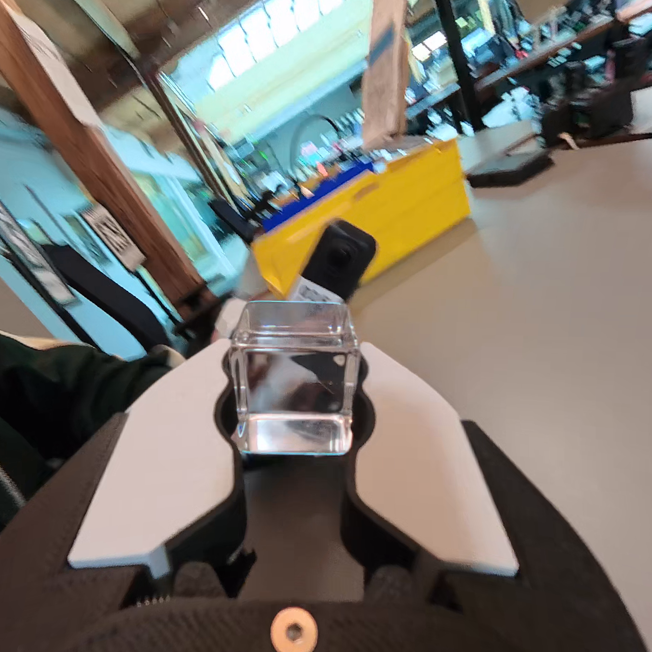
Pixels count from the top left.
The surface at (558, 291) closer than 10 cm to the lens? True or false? False.
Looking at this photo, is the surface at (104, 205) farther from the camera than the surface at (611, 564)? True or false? True.
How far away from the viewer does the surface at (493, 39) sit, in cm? 392.7
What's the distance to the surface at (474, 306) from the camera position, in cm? 35.3
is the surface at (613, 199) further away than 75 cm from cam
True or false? False.
